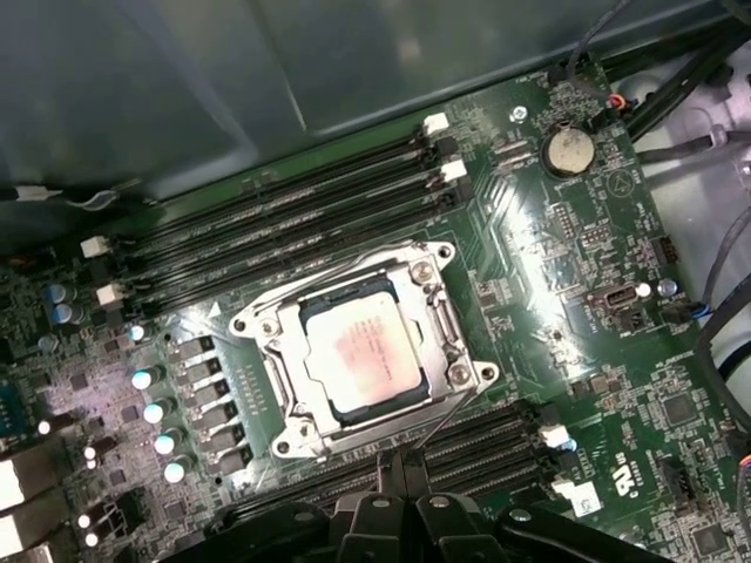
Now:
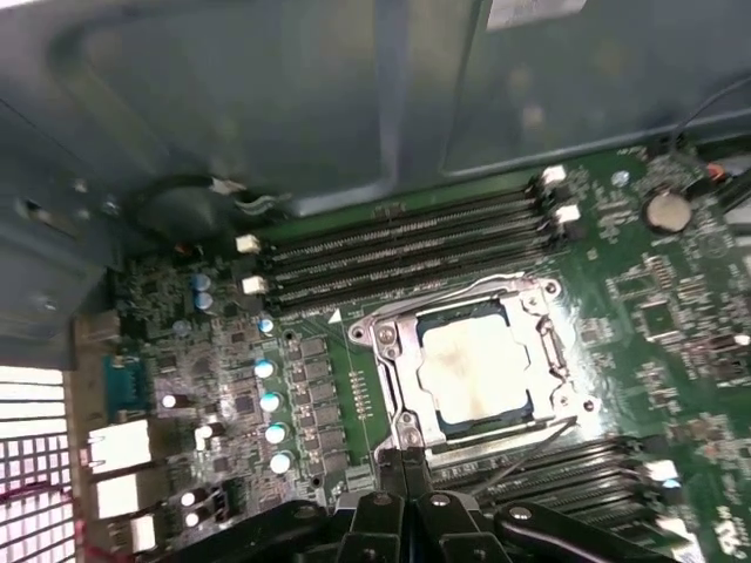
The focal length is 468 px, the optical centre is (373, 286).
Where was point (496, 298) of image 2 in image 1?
[383, 272]
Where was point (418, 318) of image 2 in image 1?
[300, 304]
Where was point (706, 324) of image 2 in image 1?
[610, 272]
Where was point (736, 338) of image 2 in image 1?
[636, 289]
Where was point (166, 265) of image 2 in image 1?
[15, 275]
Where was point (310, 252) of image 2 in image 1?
[175, 242]
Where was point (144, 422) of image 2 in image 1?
[10, 462]
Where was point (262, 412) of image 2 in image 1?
[148, 422]
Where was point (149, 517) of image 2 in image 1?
[45, 545]
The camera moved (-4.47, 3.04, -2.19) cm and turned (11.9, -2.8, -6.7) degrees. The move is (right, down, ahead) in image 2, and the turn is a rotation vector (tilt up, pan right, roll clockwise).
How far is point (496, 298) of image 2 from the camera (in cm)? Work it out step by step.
Same point in image 1: (383, 272)
Lens distortion: small
Corrected for the turn = (383, 272) rotated by (-11.9, 2.8, 6.7) degrees = (402, 373)
Disparity in x = 402 − 496 = -94 px
Pixels from centre = 402 − 373 = 29 px
Depth = (focal length × move right − pixels from centre × move ahead) / disparity = (468 × (-4.47) − 29 × (-2.19)) / (-94) = (-2091.96 − (-63.51)) / (-94) = -2028.45 / (-94) = 21.6 cm
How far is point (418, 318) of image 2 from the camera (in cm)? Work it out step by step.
Same point in image 1: (300, 304)
Lens distortion: small
Corrected for the turn = (300, 304) rotated by (-11.9, 2.8, 6.7) degrees = (314, 395)
Disparity in x = 314 − 418 = -104 px
Pixels from centre = 314 − 373 = -59 px
Depth = (focal length × move right − pixels from centre × move ahead) / disparity = (468 × (-4.47) − (-59) × (-2.19)) / (-104) = (-2091.96 − 129.21) / (-104) = -2221.17 / (-104) = 21.4 cm
